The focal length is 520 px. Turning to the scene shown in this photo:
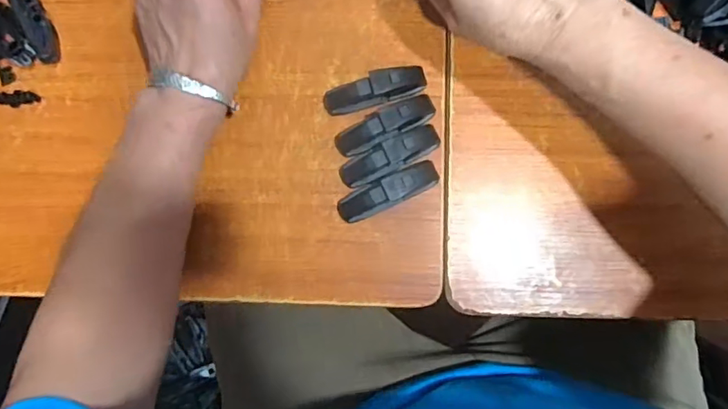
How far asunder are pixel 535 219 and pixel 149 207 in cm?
27.1

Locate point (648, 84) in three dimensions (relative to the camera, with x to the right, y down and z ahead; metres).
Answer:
(0.158, -0.066, 0.290)

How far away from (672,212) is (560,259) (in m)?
0.089

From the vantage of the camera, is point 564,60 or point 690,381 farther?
point 690,381

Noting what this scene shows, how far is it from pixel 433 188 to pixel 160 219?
194 millimetres

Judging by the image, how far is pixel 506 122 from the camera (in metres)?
0.399

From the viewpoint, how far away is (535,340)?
519 mm

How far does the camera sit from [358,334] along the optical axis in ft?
1.526

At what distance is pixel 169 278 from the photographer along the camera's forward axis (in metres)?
0.341

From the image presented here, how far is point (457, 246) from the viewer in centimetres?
39.1

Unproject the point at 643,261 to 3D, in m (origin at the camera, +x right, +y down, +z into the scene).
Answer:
(0.208, 0.043, 0.390)

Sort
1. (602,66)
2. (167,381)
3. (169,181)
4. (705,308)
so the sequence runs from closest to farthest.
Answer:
1. (602,66)
2. (169,181)
3. (705,308)
4. (167,381)

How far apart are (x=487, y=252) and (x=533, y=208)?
0.048 m

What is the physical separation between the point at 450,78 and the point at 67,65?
29.9 centimetres

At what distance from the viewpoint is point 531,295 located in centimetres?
38.9

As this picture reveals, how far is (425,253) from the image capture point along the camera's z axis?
39.3 centimetres

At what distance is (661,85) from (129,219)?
317 millimetres

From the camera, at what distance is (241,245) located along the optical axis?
397 mm

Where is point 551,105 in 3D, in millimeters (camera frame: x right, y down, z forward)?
(143, -75, 400)

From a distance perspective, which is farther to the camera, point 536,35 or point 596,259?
point 596,259

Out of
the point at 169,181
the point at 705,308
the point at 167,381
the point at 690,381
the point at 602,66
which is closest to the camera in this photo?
the point at 602,66

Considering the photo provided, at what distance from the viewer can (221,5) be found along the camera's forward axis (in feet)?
1.117

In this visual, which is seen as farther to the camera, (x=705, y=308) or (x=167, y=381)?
(x=167, y=381)
